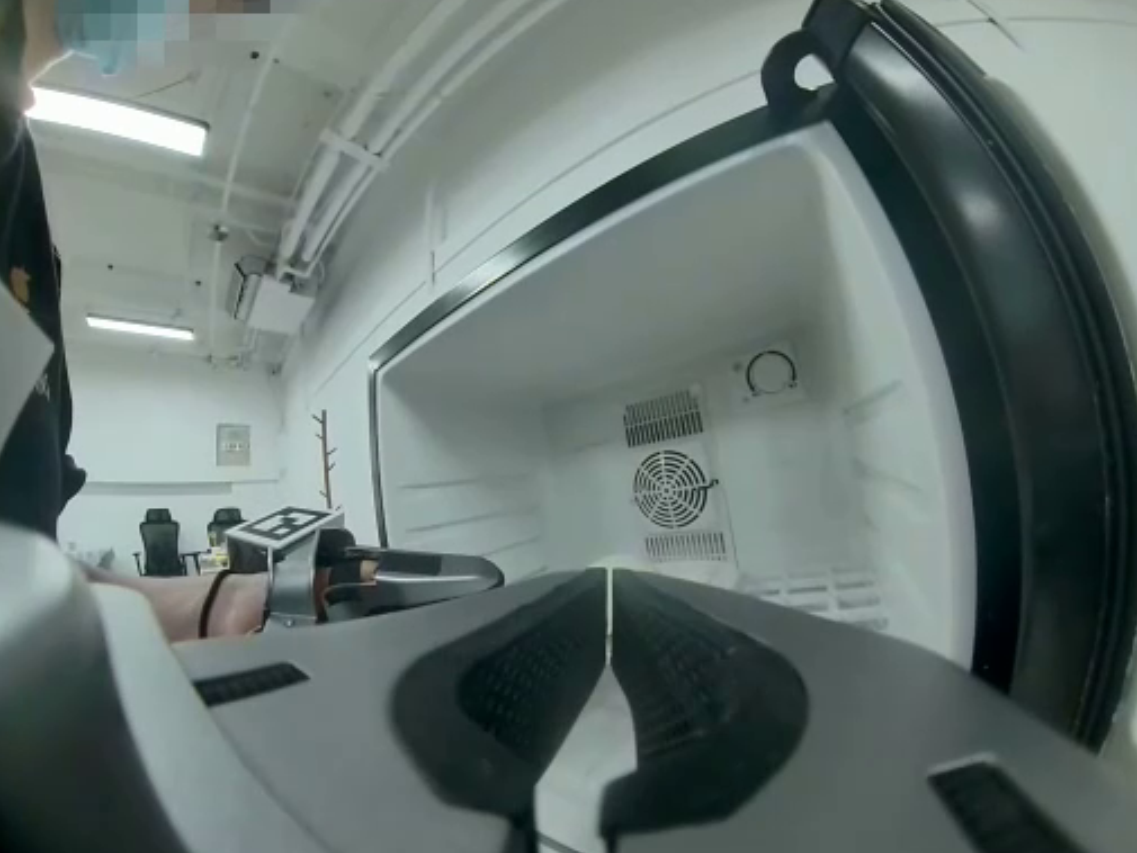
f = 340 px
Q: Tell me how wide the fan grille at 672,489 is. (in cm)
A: Best guess: 8.1 cm.
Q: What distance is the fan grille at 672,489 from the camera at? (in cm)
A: That's 33.4 cm.
